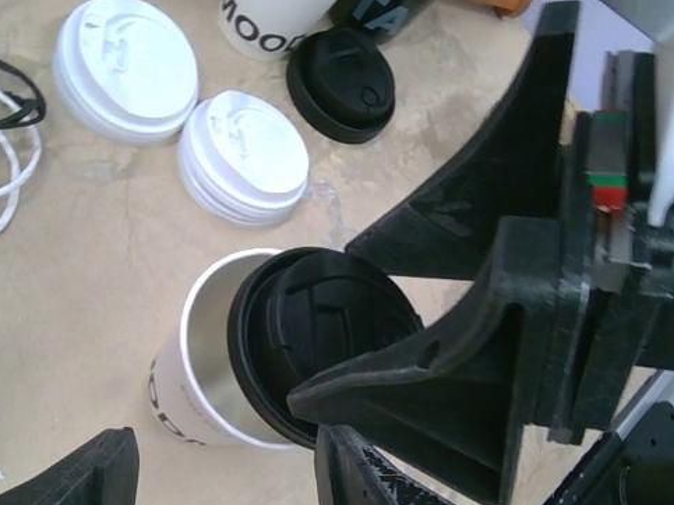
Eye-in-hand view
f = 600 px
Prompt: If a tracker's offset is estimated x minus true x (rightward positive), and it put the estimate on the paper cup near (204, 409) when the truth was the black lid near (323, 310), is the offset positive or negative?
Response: negative

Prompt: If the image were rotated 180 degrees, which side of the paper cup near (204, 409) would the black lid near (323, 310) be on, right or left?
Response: left

